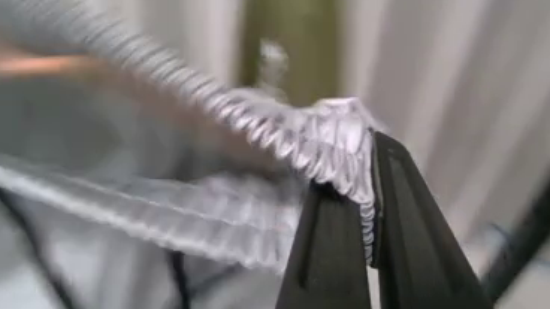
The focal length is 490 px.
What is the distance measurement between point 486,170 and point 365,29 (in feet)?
1.474

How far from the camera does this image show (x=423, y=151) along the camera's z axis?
3.815ft

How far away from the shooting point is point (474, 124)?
1.079 metres

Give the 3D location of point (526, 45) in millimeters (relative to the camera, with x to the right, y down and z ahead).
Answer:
(501, -218, 919)

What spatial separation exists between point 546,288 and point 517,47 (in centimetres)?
71.7

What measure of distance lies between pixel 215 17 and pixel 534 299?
1139 mm

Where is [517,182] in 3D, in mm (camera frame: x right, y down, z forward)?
(598, 70, 1138)

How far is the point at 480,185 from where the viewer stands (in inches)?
45.16

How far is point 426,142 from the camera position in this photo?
3.772 ft

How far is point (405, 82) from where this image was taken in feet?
3.688

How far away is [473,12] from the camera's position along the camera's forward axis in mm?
913

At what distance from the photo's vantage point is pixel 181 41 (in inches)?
56.41

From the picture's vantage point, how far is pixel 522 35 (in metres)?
0.909

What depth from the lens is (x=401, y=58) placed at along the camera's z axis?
3.581 ft

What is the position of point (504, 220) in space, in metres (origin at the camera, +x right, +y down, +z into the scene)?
(0.608, 0.174, 1.227)
